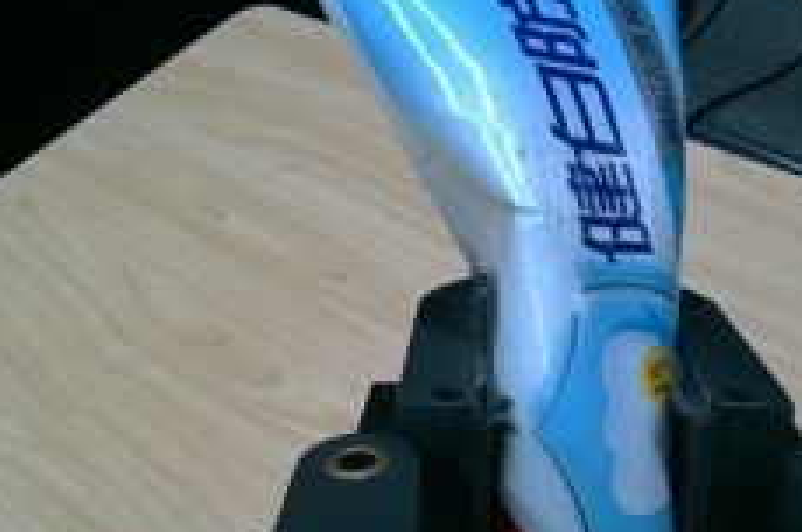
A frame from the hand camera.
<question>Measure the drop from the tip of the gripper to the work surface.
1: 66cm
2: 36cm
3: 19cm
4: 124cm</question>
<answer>3</answer>
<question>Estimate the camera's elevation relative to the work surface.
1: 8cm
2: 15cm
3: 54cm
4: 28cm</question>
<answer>4</answer>
